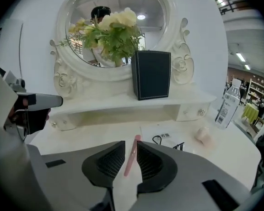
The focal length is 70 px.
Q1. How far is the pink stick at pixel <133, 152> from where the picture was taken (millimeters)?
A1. Depth: 142 millimeters.

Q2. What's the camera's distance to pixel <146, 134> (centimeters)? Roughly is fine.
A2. Close to 18 centimeters.

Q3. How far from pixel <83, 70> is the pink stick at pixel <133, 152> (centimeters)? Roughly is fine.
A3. Just about 32 centimeters.

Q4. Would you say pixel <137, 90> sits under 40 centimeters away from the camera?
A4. yes

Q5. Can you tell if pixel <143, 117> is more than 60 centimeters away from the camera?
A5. no

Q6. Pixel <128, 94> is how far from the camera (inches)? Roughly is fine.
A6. Its depth is about 10 inches.

